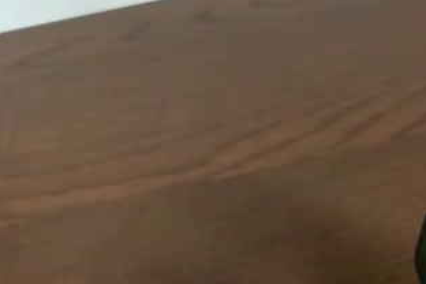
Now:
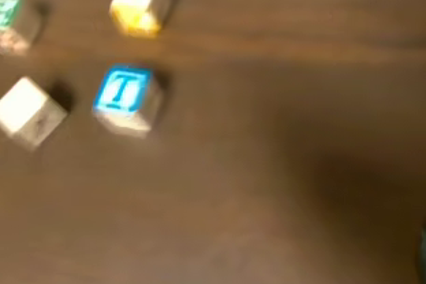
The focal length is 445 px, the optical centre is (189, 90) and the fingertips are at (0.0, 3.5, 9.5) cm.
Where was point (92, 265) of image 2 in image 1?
out of view
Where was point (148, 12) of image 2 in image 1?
out of view
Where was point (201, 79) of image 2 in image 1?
[9, 240]
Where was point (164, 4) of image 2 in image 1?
out of view
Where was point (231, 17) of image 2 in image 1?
[36, 182]
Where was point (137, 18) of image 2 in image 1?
out of view
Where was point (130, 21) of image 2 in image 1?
out of view
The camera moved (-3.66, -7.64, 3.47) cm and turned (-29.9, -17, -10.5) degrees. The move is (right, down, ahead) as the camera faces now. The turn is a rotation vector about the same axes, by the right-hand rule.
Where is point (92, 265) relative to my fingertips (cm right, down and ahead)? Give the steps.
Match in image 1: out of view, so can't triangulate
Depth by eye ≈ 26.1 cm
Right of the camera = (x - centre x) × depth / focal length = (92 - 189) × 26.1 / 445 = -5.7 cm
Down from the camera = (y - centre y) × depth / focal length = (265 - 90) × 26.1 / 445 = 10.3 cm
Offset = (right, down, depth) - fingertips = (-5.7, 10.3, 26.1) - (0.0, 3.5, 9.5) = (-5.7, 6.8, 16.6) cm
Between the fingers? no
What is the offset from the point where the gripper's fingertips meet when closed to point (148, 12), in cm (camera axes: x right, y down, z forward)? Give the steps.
Match in image 1: out of view, so can't triangulate
Depth by eye ≈ 31.0 cm
Right of the camera = (x - centre x) × depth / focal length = (148 - 189) × 31.0 / 445 = -2.9 cm
Down from the camera = (y - centre y) × depth / focal length = (12 - 90) × 31.0 / 445 = -5.4 cm
Offset = (right, down, depth) - fingertips = (-2.9, -5.4, 31.0) - (0.0, 3.5, 9.5) = (-2.9, -8.9, 21.5) cm
Between the fingers? no
